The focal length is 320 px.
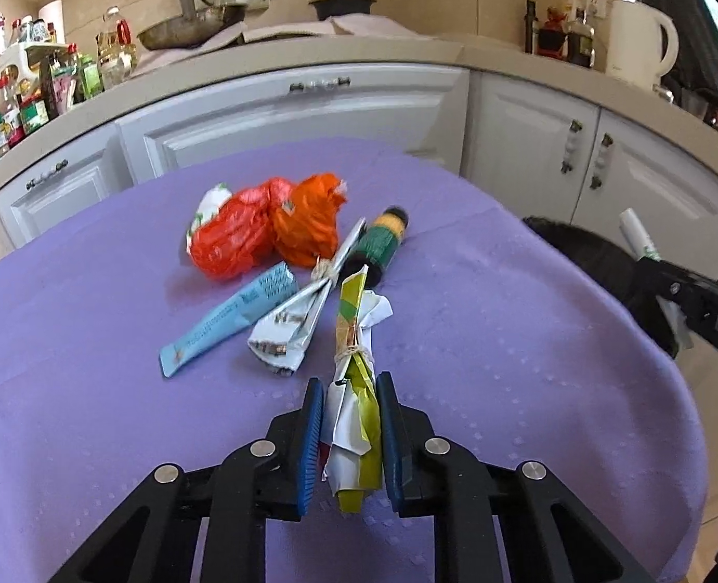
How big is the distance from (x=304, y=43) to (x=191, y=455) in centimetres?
66.3

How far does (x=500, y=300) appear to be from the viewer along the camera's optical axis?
6.80 inches

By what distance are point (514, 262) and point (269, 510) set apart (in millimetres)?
201

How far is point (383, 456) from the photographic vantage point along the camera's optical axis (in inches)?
3.38

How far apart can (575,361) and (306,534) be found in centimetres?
15.2

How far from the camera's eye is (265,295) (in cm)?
15.9

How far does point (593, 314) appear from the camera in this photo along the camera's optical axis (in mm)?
160

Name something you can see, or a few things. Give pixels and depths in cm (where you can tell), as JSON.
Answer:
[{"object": "yellow-green wrapper", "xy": [355, 411], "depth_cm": 9.7}, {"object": "blue sachet", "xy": [230, 323], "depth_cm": 15.3}, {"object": "green bottle", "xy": [381, 242], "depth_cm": 18.5}, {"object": "tied white wrapper", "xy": [292, 323], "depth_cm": 14.8}, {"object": "crumpled orange bag", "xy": [261, 229], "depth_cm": 18.7}, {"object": "purple tablecloth", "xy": [59, 375]}]

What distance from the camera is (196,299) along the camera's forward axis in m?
0.183

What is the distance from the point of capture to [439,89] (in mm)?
618

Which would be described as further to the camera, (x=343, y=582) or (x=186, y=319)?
(x=186, y=319)

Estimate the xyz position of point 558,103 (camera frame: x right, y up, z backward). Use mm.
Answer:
(404, 385, -469)

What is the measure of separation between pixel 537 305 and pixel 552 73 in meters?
0.576

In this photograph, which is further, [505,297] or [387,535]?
[505,297]

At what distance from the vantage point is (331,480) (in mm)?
85

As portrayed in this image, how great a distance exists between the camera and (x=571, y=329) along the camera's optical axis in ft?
0.505

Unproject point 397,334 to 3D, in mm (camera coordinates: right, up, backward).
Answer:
(20, -21, -159)

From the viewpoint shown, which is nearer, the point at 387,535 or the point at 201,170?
the point at 387,535
